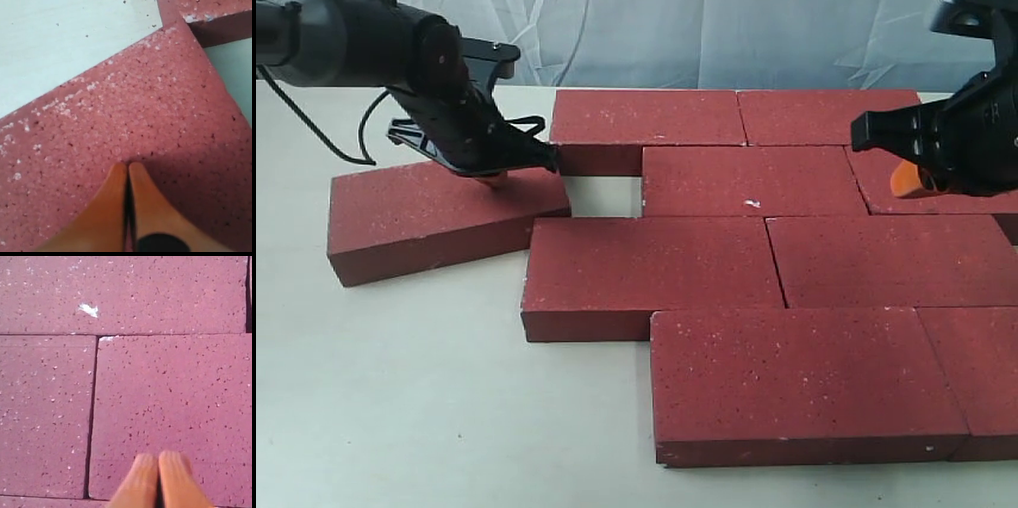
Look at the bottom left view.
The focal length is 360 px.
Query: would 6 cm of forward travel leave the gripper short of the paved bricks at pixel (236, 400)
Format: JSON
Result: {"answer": true}
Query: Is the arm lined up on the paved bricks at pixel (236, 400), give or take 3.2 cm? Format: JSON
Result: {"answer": false}
